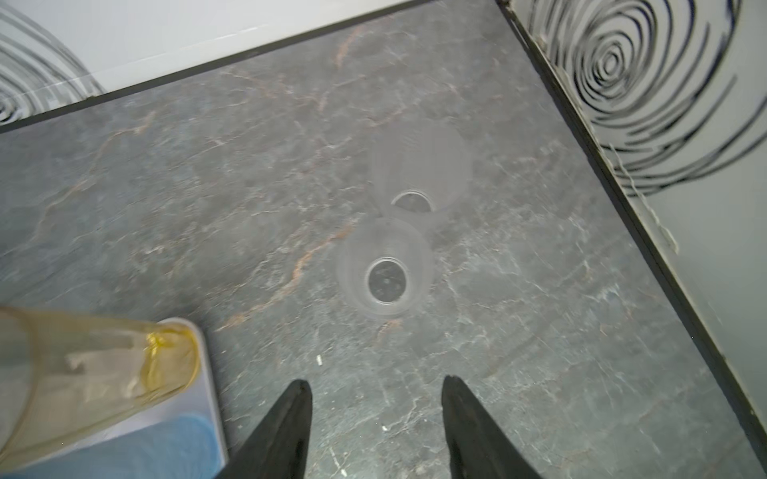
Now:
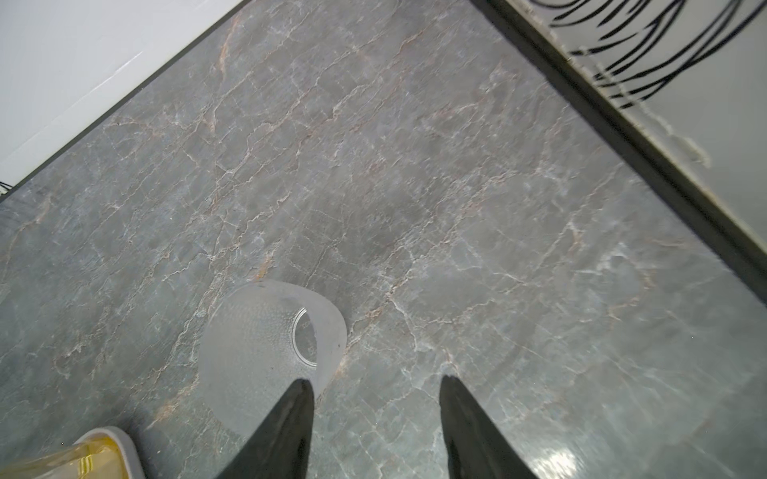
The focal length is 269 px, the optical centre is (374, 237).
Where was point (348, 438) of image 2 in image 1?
[393, 374]
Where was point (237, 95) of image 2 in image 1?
[348, 89]
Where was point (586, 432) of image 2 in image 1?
[570, 404]
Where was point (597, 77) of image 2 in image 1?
[616, 168]
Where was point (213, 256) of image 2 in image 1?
[304, 208]
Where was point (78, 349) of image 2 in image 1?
[159, 250]
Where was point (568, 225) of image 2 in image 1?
[583, 262]
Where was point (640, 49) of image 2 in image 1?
[651, 160]
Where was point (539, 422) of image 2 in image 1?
[539, 391]
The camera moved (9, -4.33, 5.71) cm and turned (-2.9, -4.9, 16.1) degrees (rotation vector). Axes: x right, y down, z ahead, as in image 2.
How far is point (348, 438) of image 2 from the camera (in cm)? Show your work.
In image 1: (393, 374)
Lens distortion: small, but non-square pixels can throw off triangulation
Estimated depth ≈ 19.7 cm
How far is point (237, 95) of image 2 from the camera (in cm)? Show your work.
In image 1: (348, 89)
Lens distortion: small, but non-square pixels can throw off triangulation
Estimated depth ≈ 28.5 cm
